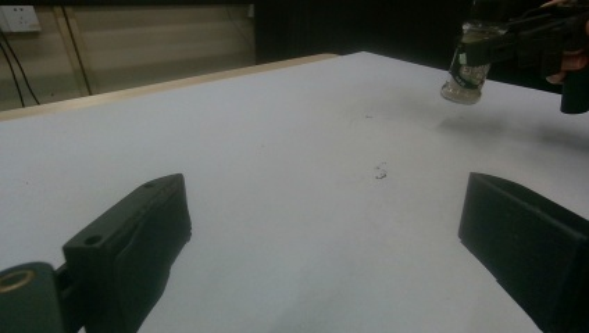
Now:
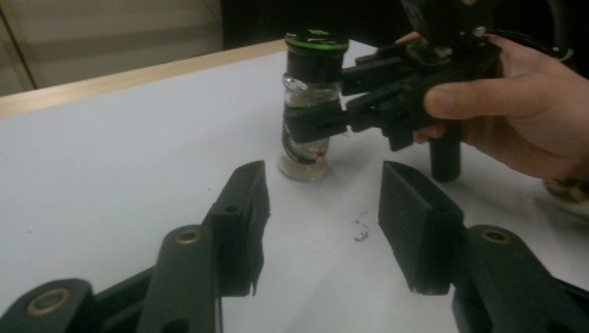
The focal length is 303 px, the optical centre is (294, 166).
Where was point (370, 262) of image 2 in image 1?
[387, 190]
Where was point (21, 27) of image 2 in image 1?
[89, 56]
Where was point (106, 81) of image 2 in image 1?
[171, 84]
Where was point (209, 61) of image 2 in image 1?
[251, 70]
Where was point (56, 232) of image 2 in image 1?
[157, 165]
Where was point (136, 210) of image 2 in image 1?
[210, 155]
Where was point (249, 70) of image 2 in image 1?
[286, 74]
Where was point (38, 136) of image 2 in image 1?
[133, 113]
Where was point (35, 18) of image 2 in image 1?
[100, 49]
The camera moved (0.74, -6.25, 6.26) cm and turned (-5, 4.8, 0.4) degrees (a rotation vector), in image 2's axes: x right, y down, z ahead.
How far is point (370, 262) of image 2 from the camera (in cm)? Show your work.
In image 1: (387, 190)
Lens distortion: small
With the camera's turn undone = (387, 190) rotated by (5, -4.8, -0.4) degrees = (360, 163)
Shift in y = 163 − 262 = -99 px
Pixels from centre = 163 − 166 = -3 px
Depth = (focal length × move down − pixels from centre × move ahead) / shift = (303 × (-6.25) − (-3) × 6.26) / (-99) = (-1893.75 − (-18.78)) / (-99) = -1874.97 / (-99) = 18.9 cm
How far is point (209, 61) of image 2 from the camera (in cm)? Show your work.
In image 1: (251, 70)
Lens distortion: small
With the camera's turn undone = (251, 70) rotated by (5, -4.8, -0.4) degrees = (222, 39)
Shift in y = 39 − 61 = -22 px
Pixels from centre = 39 − 166 = -127 px
Depth = (focal length × move down − pixels from centre × move ahead) / shift = (303 × (-6.25) − (-127) × 6.26) / (-22) = (-1893.75 − (-795.02)) / (-22) = -1098.73 / (-22) = 49.9 cm
